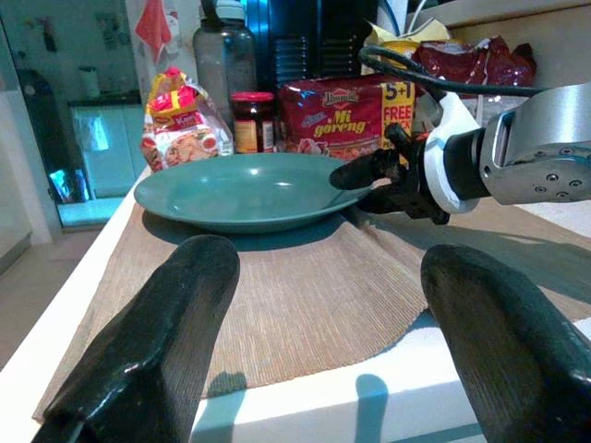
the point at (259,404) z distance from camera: 15.6 cm.
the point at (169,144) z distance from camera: 43.9 cm.
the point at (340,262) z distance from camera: 25.5 cm.
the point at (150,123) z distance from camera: 43.1 cm.
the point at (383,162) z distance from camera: 27.9 cm.
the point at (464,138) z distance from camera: 24.1 cm.
